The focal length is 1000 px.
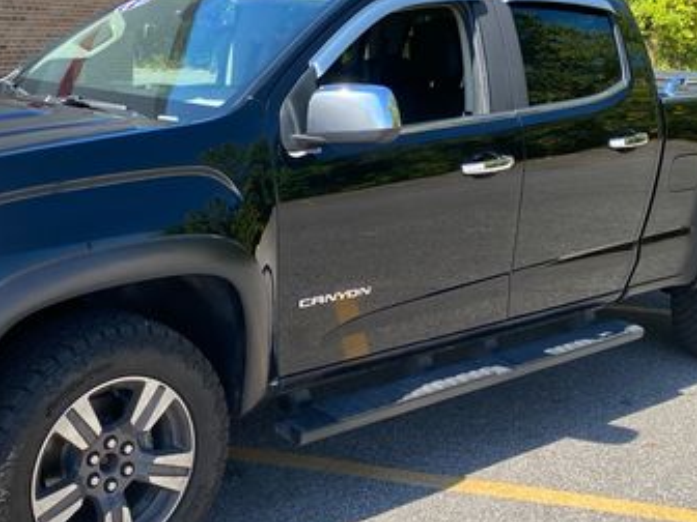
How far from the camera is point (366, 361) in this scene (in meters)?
3.57

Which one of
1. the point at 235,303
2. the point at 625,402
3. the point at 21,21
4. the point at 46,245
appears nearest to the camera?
the point at 46,245

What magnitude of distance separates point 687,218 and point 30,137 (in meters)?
3.21

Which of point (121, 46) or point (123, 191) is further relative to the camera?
point (121, 46)

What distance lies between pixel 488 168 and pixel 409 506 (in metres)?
1.26

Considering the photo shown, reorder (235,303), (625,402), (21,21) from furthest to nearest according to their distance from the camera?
(21,21) → (625,402) → (235,303)

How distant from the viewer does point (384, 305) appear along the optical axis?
353 cm

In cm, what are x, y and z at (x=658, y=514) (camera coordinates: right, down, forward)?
(109, 90, 376)

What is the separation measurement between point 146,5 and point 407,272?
164 cm

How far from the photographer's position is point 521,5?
4.14 meters

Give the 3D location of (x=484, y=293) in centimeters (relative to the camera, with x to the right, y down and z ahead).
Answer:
(51, 12, 391)

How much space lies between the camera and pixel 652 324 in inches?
237

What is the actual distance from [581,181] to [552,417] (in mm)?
1084

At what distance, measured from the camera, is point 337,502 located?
3640mm

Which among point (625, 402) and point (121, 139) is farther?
point (625, 402)

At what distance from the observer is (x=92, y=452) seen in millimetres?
2817

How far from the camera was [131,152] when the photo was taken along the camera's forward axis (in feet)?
9.14

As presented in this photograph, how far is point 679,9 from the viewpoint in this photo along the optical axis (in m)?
29.5

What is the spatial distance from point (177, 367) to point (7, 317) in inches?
23.9

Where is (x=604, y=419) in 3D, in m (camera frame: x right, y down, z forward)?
(1.11, 0.69, 4.59)

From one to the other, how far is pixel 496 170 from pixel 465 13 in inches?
26.0

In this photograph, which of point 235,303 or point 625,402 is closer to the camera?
point 235,303

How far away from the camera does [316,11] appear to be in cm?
346
